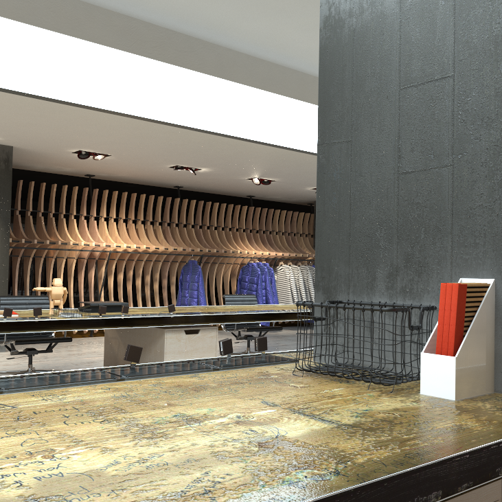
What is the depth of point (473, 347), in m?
1.972
